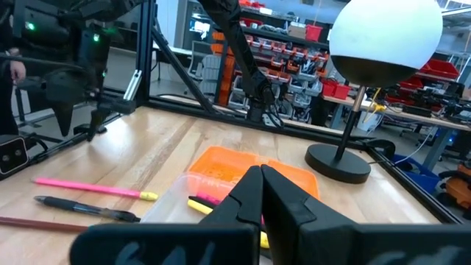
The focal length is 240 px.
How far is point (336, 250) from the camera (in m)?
0.040
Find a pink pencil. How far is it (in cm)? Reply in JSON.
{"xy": [149, 196], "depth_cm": 35.2}
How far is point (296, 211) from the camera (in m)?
0.063
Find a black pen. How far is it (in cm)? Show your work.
Position in the image: (61, 203)
Edge pixels: (34, 198), (140, 219)
Size in pixels = √((140 − 34)² + (219 − 198)²) = 108 px
True size ≈ 14.3 cm
Depth = focal length × true size ÷ size in pixels = 240 × 14.3 ÷ 108 = 31.8 cm
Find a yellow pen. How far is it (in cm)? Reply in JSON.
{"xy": [202, 208], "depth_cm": 33.3}
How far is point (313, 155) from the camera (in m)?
0.578
